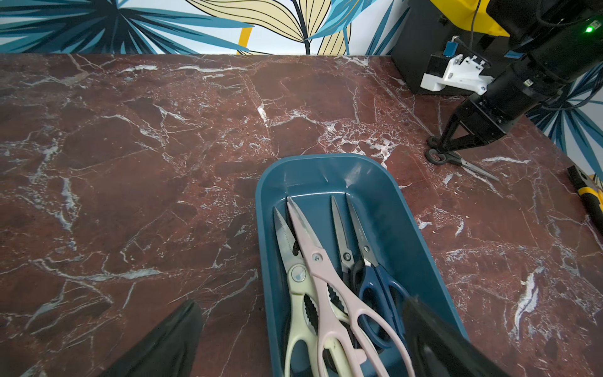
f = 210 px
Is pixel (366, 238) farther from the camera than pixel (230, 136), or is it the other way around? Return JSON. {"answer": "pixel (230, 136)"}
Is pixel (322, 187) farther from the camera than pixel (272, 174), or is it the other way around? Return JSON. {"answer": "pixel (322, 187)"}
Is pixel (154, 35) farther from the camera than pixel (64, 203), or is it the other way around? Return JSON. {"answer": "pixel (154, 35)"}
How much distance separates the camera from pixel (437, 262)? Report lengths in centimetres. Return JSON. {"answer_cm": 28.4}
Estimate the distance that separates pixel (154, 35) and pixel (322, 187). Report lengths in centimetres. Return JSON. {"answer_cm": 40.5}
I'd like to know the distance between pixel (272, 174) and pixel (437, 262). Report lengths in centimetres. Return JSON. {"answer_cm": 24.5}
